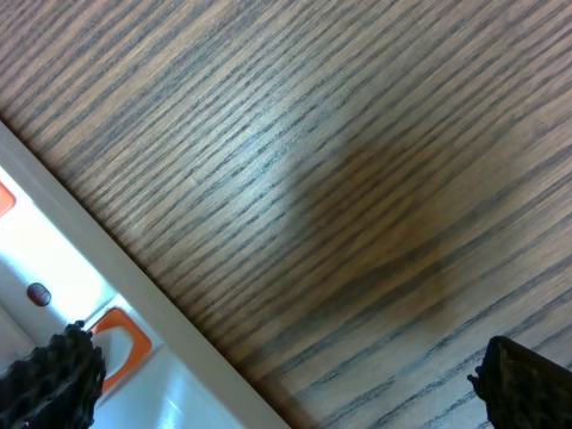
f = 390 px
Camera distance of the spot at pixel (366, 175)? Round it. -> Maybe 11 cm.
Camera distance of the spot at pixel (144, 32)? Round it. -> Maybe 12 cm.
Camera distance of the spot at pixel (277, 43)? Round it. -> Maybe 11 cm.
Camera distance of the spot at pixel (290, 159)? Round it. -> Maybe 11 cm.
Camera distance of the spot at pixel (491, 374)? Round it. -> Maybe 9 cm.
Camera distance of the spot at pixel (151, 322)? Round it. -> Maybe 11 cm.
